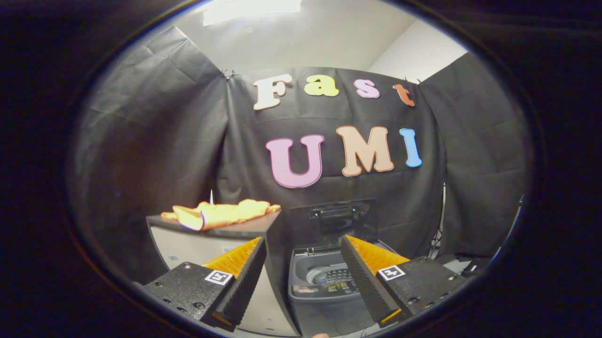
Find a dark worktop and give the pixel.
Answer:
(244, 230)

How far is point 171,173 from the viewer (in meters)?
0.490

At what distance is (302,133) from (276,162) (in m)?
0.225

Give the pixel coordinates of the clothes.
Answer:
(221,214)

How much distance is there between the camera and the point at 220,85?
0.753 metres

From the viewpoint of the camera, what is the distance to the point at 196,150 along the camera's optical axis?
2.009 feet

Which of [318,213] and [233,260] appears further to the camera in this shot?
[318,213]

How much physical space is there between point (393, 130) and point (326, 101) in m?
0.467

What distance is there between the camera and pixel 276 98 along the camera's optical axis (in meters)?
0.824

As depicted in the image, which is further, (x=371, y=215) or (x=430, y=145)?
(x=430, y=145)

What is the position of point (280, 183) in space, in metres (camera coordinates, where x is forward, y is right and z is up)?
(0.784, -0.120, -0.047)

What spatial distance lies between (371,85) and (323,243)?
1183mm

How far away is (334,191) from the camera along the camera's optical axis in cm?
77.5

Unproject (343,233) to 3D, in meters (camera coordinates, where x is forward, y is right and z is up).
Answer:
(0.545, 0.153, -0.257)

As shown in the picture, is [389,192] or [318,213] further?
[389,192]

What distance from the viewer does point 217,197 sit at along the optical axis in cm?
71.5

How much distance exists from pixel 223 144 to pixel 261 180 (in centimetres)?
31.3

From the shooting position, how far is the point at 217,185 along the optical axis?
72.3 cm

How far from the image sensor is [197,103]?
0.619m
